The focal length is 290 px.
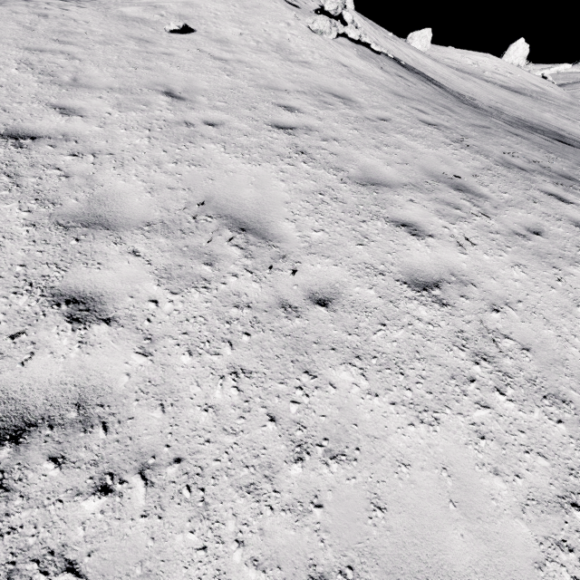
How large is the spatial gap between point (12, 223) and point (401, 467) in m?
4.44

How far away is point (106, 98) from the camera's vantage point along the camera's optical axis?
209 inches

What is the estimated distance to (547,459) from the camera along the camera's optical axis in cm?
246

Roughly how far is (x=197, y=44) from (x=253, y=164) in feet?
22.6

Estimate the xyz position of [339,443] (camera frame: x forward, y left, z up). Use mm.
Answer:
(2287, -390, -1211)

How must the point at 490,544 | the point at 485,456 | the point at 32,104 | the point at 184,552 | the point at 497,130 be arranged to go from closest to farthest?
the point at 184,552
the point at 490,544
the point at 485,456
the point at 32,104
the point at 497,130

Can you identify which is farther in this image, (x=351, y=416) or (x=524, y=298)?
(x=524, y=298)

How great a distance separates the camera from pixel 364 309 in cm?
316

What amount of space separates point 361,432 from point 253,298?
5.19 ft

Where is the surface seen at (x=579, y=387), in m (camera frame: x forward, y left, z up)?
(2.97, -2.97, -1.00)

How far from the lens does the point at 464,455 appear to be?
2381 millimetres

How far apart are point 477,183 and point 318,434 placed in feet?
18.4

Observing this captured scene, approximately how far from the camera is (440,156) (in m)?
6.05

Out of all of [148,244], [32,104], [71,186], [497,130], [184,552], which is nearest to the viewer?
[184,552]

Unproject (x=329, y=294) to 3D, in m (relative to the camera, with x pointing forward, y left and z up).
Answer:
(3.21, -0.44, -0.05)

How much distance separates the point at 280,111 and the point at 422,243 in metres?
4.32

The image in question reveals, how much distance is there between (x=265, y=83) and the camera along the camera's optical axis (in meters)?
7.18

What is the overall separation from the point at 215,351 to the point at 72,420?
1.10 meters

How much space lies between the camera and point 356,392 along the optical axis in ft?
8.41

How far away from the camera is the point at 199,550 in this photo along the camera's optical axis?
1776 mm

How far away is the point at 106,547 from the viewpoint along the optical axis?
1715 mm

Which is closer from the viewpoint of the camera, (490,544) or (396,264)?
(490,544)

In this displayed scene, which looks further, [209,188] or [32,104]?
[32,104]
